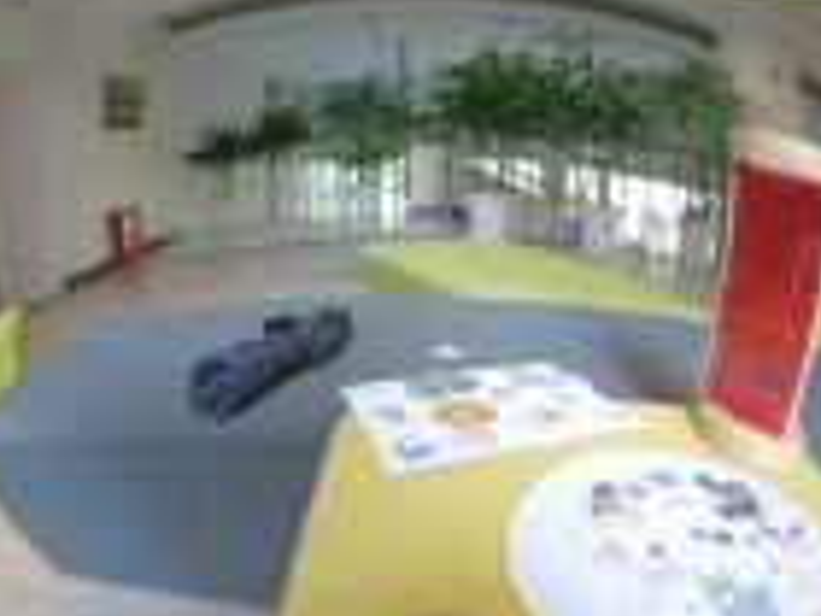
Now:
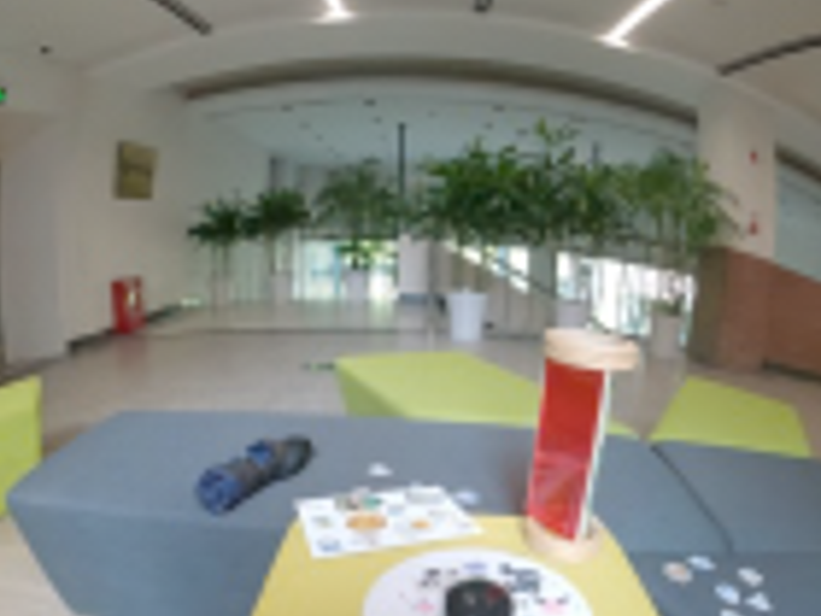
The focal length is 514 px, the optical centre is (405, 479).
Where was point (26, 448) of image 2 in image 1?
[4, 384]
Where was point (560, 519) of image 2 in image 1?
[762, 404]
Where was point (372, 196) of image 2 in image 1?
[377, 109]
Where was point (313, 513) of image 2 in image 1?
[374, 404]
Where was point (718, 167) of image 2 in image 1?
[743, 80]
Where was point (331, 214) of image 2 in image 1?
[335, 127]
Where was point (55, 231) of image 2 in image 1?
[43, 170]
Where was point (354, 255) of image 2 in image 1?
[362, 169]
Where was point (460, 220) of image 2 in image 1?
[477, 120]
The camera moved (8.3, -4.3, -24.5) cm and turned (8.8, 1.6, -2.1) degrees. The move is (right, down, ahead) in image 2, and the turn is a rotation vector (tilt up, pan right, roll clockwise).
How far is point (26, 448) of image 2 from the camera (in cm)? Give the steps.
Match in image 1: (4, 384)
Lens distortion: too large to triangulate
Depth ≈ 134.8 cm
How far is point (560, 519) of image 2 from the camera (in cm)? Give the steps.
Match in image 1: (762, 404)
Lens distortion: too large to triangulate
Depth ≈ 57.8 cm
